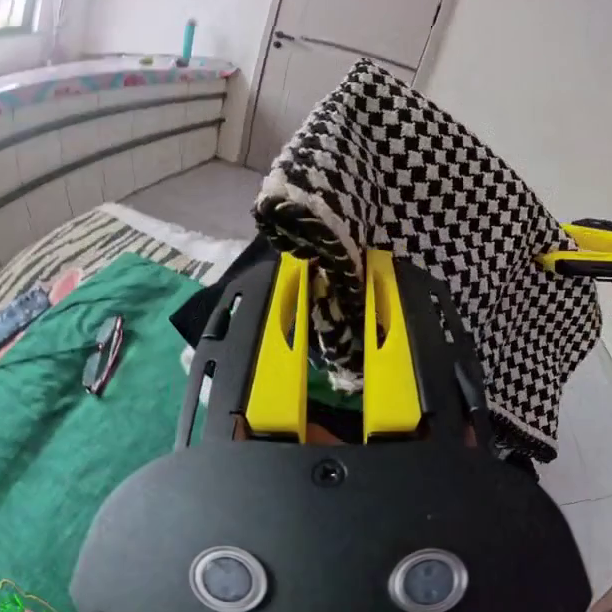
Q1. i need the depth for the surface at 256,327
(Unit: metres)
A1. ~0.088 m

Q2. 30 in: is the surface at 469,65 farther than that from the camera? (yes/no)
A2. yes

